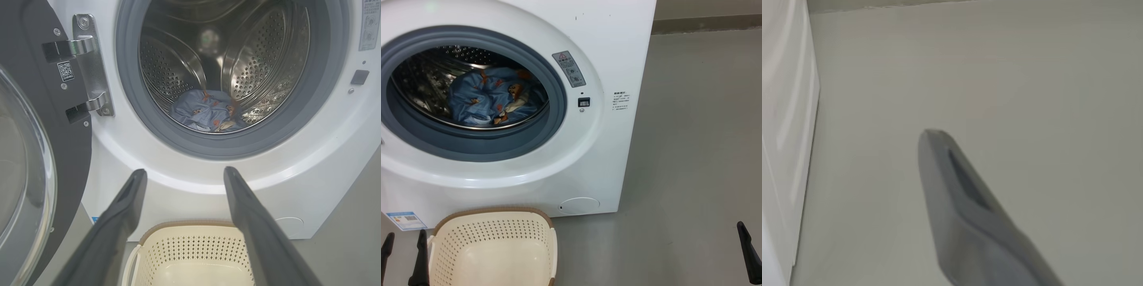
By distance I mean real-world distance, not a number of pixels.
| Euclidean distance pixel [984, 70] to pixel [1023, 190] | 285 millimeters |
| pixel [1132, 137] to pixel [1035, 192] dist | 184 millimeters |
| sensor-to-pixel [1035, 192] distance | 686 millimeters |
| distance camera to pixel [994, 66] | 911 millimeters |
